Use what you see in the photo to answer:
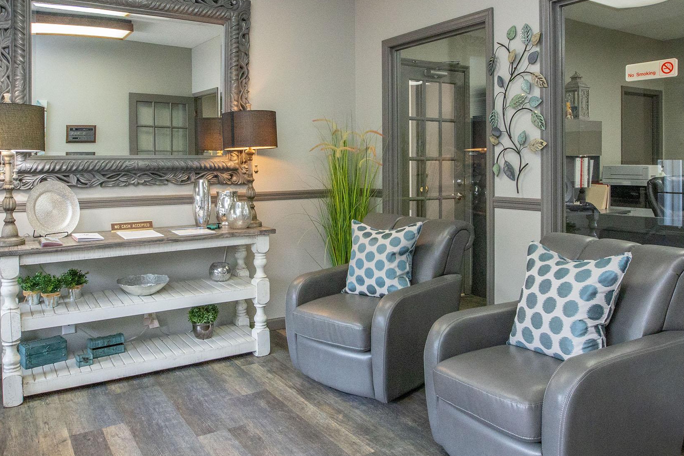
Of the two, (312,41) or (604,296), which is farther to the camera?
(312,41)

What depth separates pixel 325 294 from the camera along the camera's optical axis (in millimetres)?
3466

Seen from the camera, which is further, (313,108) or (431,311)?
(313,108)

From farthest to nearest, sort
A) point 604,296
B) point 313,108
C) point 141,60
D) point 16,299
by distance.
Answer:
point 313,108 > point 141,60 > point 16,299 > point 604,296

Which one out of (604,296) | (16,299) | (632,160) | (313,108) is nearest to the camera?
(604,296)

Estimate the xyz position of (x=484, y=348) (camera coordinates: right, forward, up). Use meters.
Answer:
(0.58, 2.44, -0.49)

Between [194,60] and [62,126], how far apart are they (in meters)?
0.91

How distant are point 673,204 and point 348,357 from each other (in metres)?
1.68

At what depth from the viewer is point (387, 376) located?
2.89 meters

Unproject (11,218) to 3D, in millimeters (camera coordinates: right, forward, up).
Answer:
(-1717, 3328, 56)

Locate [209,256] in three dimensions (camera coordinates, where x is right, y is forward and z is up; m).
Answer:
(-0.88, 4.19, -0.19)

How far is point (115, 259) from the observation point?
387 centimetres

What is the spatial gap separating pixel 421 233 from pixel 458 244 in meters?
0.22

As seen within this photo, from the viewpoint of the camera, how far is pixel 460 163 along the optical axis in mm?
3774

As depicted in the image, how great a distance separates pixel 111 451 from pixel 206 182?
1.80 meters

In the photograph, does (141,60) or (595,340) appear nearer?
(595,340)

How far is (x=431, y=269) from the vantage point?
3.17 metres

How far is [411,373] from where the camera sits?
301cm

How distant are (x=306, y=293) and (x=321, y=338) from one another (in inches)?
13.1

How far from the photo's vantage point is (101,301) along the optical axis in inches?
139

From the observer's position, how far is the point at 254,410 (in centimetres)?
300

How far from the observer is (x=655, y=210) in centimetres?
265

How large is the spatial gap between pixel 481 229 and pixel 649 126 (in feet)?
4.11
